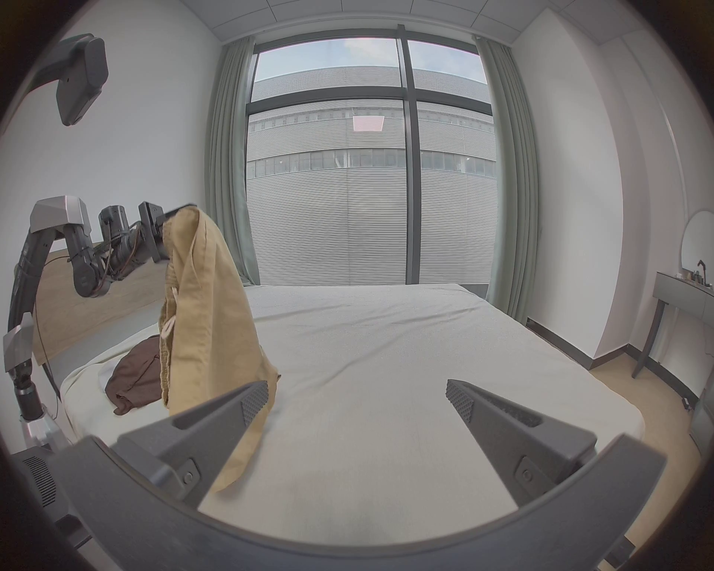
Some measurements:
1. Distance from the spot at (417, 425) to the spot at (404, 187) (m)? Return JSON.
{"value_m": 1.56}
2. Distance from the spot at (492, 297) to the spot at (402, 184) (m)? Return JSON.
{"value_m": 1.18}
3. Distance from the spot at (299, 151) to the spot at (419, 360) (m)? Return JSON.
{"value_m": 1.65}
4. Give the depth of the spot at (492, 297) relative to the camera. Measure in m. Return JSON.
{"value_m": 1.38}
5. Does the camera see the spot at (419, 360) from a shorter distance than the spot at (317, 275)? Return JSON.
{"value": true}
